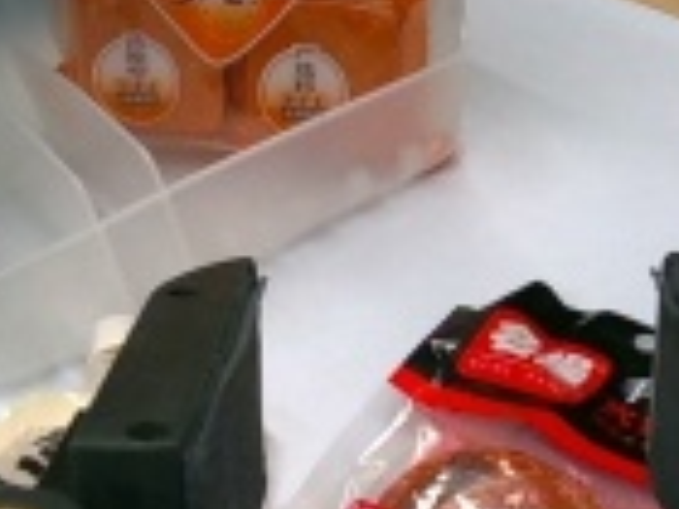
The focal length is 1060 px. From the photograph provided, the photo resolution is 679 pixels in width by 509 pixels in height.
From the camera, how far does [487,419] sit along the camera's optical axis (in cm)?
29.7

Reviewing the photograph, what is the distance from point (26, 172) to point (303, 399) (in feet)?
0.622

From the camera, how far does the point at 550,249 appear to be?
14.92 inches

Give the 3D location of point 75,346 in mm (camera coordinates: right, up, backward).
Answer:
(-88, -31, -357)

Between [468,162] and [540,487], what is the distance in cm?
18.8

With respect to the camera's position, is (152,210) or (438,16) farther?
(438,16)

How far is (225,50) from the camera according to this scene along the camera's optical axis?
16.28 inches

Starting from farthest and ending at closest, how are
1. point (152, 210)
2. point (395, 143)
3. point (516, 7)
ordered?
point (516, 7) → point (395, 143) → point (152, 210)

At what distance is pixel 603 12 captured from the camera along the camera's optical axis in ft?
1.717

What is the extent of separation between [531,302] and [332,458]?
0.277 ft

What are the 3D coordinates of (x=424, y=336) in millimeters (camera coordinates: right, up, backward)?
(27, -26, -330)

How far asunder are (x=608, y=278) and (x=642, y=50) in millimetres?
168

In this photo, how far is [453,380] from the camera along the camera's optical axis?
31.6 centimetres

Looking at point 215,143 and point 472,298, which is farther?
point 215,143

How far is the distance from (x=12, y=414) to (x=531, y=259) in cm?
18.3

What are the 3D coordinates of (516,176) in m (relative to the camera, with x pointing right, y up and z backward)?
(0.071, 0.031, -0.419)

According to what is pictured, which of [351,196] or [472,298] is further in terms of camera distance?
[351,196]

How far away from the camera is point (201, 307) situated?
95mm

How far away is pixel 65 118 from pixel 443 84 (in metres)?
0.150

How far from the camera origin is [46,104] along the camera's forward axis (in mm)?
441

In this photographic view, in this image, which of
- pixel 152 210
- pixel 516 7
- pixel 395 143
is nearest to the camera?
pixel 152 210

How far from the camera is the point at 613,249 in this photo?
37.4cm

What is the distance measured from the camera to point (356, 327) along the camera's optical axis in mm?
360
